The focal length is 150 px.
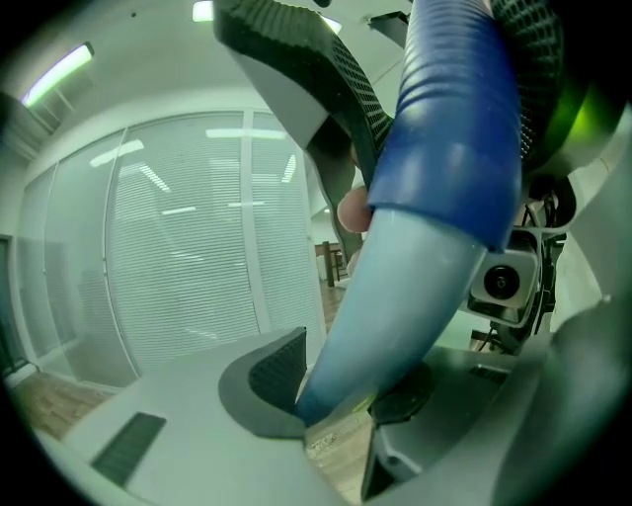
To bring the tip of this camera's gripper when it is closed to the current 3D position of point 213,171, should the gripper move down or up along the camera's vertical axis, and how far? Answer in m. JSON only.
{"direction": "up", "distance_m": 0.689}

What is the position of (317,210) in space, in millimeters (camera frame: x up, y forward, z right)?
(1285, 4293, -113)

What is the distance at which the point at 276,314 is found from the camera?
109.8cm

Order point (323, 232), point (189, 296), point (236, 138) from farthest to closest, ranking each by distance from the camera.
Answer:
point (323, 232), point (236, 138), point (189, 296)

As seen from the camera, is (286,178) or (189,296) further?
(286,178)

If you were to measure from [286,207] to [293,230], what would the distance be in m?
0.203

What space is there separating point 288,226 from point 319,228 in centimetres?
333.7

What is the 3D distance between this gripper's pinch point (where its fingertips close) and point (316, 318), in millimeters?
1243

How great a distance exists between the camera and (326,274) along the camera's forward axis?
167.46 inches

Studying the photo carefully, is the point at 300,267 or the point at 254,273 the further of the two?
the point at 300,267

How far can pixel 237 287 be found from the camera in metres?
0.990

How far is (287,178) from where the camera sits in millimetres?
1165

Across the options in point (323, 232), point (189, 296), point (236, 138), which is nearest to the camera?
point (189, 296)

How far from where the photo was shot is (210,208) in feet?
3.017

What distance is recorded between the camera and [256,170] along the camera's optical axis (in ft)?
3.455

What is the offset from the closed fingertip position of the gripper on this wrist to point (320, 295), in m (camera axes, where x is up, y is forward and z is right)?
(-0.308, 1.150, -0.015)

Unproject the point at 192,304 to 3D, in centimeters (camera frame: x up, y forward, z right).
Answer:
(-36.8, 83.5, -92.2)

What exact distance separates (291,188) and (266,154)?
0.376 meters

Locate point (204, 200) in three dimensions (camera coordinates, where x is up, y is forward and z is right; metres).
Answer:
(0.393, 0.898, -0.856)

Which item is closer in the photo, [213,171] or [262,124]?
[213,171]

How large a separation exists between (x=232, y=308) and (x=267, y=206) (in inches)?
32.36

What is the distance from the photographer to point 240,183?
3.292ft

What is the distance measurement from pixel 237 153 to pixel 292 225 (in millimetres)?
774

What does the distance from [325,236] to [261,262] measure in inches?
140.01

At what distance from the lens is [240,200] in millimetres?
1015

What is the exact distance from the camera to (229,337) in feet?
3.068
